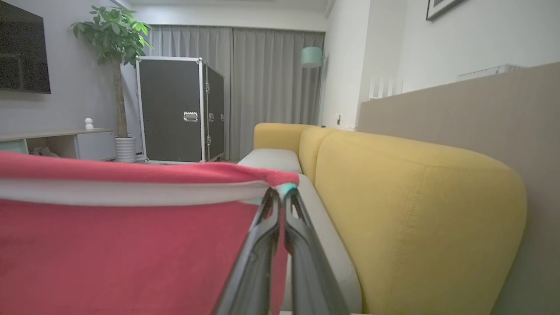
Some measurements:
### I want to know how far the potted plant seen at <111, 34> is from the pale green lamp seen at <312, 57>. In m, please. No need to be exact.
2.4 m

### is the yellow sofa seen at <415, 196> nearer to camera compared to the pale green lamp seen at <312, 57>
Yes

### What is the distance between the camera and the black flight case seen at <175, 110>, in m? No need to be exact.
2.4 m

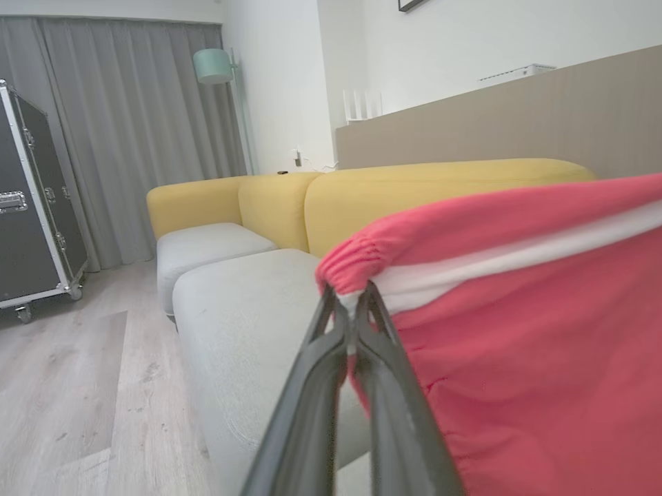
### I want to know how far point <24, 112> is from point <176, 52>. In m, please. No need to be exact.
1.5 m

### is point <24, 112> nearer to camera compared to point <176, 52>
Yes

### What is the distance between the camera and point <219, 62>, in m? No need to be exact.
2.7 m

